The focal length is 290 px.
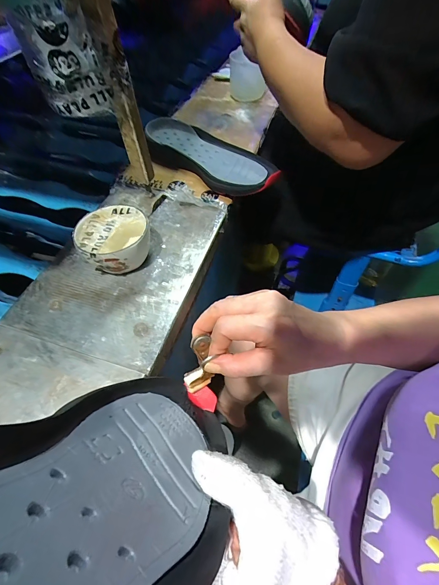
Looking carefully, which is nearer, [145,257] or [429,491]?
[429,491]

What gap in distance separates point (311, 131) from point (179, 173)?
0.302 m

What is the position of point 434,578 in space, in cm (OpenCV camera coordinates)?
(13.1, 17.4, 17.6)

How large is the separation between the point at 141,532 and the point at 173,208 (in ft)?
1.620

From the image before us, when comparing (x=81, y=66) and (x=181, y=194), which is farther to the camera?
(x=181, y=194)

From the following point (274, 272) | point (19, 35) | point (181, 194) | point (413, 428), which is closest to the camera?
point (413, 428)

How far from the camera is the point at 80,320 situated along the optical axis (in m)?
0.407

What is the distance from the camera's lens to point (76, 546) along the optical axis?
0.106 m

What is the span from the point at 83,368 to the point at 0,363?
0.114m

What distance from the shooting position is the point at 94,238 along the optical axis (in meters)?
0.417

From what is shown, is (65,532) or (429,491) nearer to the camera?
(65,532)

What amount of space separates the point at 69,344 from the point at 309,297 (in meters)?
0.791

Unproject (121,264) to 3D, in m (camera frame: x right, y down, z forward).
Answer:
(-0.143, -0.041, 0.418)

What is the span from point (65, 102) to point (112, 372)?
364mm

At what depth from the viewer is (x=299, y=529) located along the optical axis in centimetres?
18.2

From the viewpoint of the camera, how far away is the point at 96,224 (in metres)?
0.433

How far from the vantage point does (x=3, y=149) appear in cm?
80.3

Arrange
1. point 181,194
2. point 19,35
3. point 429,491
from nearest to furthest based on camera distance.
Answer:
1. point 429,491
2. point 19,35
3. point 181,194

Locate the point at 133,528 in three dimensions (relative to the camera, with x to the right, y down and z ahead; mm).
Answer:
(-39, 106, 130)

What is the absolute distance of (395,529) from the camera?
209 mm

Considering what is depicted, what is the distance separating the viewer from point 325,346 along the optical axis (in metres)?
0.241

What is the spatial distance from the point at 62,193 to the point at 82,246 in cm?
36.8

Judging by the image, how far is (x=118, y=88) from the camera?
38.6 centimetres
